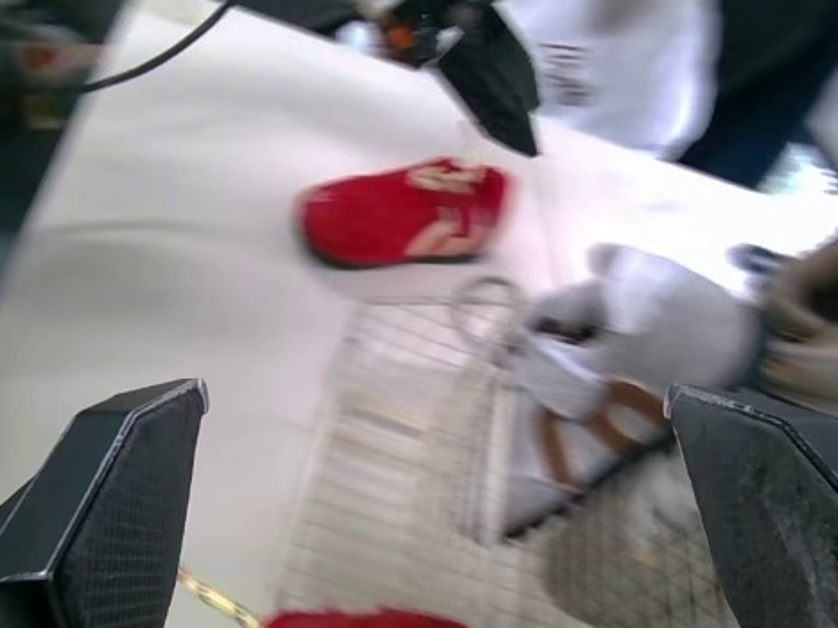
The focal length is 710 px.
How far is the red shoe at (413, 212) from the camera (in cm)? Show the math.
Physical span ≈ 13.9 cm
Endpoints: (302, 219), (503, 207)
Span in pixels = sqrt((503 - 302)^2 + (219 - 207)^2) = 201 px
Distance from the camera = focal length * physical span / span in pixels = 710 * 13.9 / 201 = 49.1 cm
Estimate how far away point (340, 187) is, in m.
0.449
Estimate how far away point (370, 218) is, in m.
0.443
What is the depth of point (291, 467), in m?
0.364
